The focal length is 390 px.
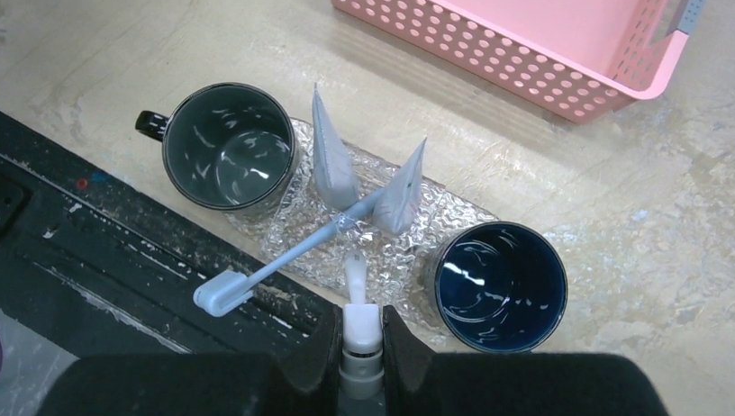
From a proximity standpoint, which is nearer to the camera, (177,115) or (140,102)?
(177,115)

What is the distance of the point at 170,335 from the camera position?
13.08 inches

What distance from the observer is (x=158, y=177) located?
1.174 feet

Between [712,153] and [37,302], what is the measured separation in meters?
0.627

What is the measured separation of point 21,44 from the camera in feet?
1.225

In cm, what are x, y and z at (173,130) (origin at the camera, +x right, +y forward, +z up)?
(-13.5, 27.2, 5.4)

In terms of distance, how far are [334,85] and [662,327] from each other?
371 mm

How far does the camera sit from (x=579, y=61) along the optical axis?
0.374 meters

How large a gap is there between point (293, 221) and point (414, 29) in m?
0.205

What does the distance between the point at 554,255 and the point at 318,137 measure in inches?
6.96

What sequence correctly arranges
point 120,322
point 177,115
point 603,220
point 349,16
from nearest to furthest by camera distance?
point 177,115 → point 120,322 → point 603,220 → point 349,16

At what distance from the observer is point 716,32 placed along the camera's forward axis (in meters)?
0.382

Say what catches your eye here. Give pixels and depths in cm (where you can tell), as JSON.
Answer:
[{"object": "blue toothbrush", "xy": [288, 256], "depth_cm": 25.8}, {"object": "white toothbrush", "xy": [355, 269]}, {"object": "pink basket", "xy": [521, 58], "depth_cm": 31.0}, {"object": "tray", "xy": [408, 248], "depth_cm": 34.9}, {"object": "blue mug", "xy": [498, 283], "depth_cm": 33.5}]

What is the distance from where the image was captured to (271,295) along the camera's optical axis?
1.129 feet

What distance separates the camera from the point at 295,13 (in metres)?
0.381

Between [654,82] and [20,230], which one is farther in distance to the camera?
[20,230]

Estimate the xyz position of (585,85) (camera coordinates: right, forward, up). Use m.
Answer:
(0.171, 0.305, 0.096)

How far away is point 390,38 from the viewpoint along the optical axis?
377 mm
